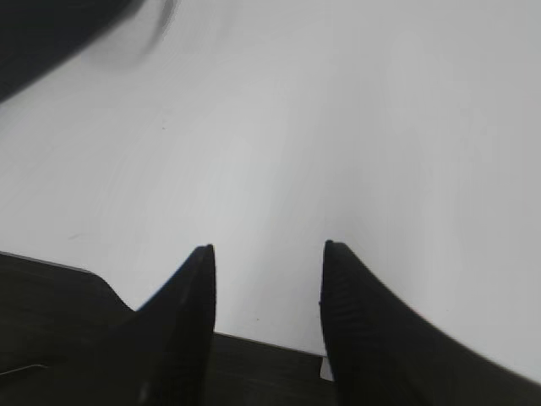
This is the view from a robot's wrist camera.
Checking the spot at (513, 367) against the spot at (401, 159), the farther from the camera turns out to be the spot at (401, 159).
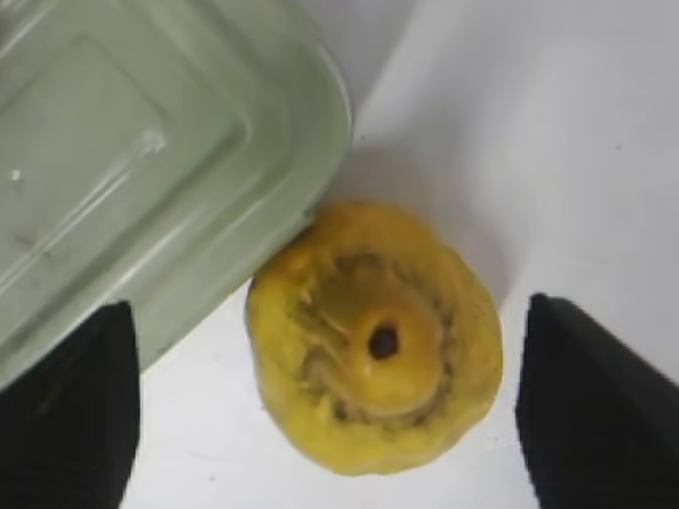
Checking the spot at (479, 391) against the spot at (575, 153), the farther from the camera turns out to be the spot at (575, 153).
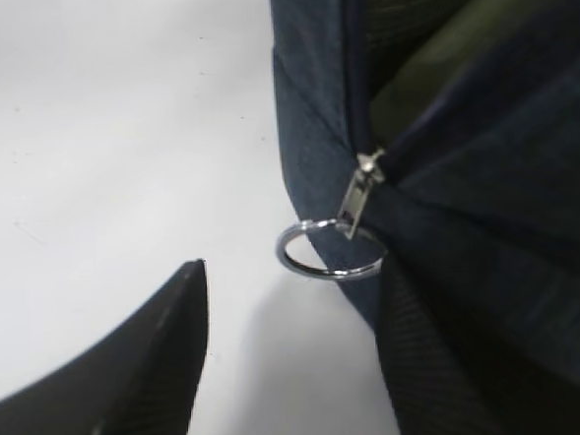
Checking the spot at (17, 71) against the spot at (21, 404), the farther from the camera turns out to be the spot at (17, 71).
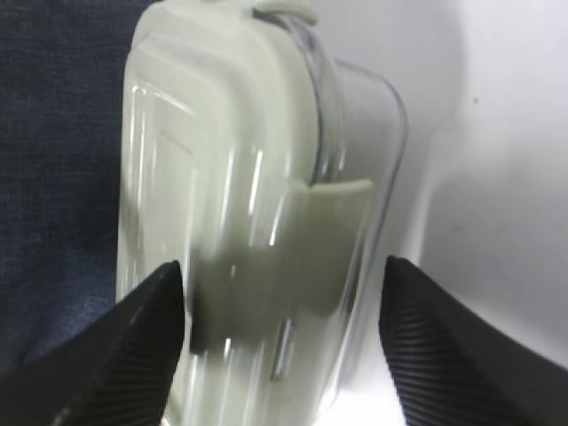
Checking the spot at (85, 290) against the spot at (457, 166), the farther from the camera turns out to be the spot at (85, 290).
